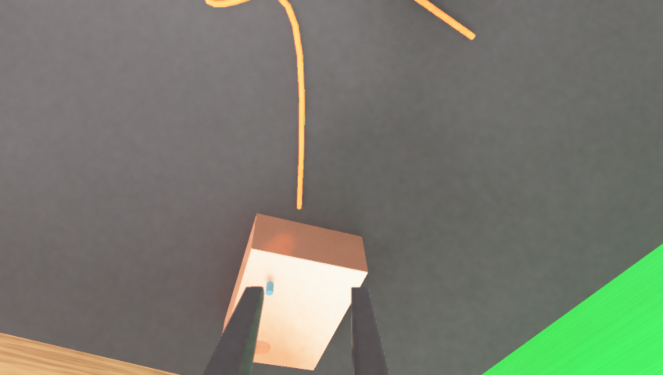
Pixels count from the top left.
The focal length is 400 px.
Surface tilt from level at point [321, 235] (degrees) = 90
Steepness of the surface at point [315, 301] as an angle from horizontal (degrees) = 0
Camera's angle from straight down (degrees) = 35
